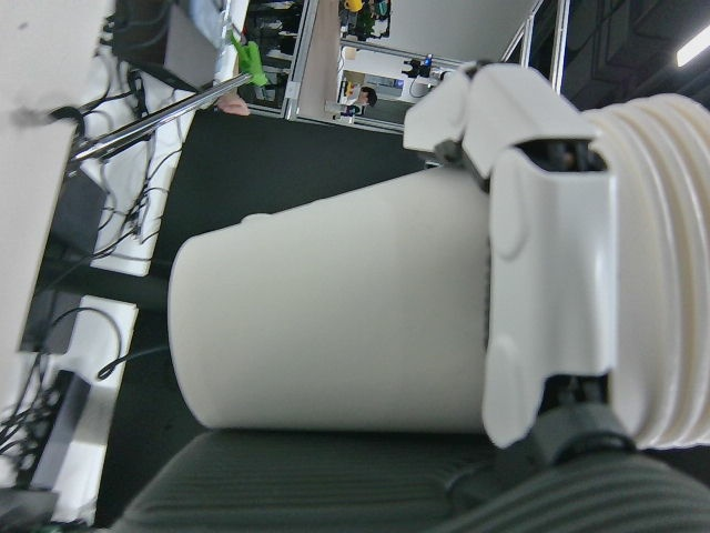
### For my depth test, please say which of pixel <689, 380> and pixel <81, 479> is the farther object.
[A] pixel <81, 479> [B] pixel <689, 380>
A

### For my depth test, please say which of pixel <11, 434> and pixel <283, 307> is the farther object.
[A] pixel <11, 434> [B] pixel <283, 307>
A

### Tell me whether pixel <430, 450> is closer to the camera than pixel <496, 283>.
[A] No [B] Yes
A

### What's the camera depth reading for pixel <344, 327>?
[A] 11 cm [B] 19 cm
A

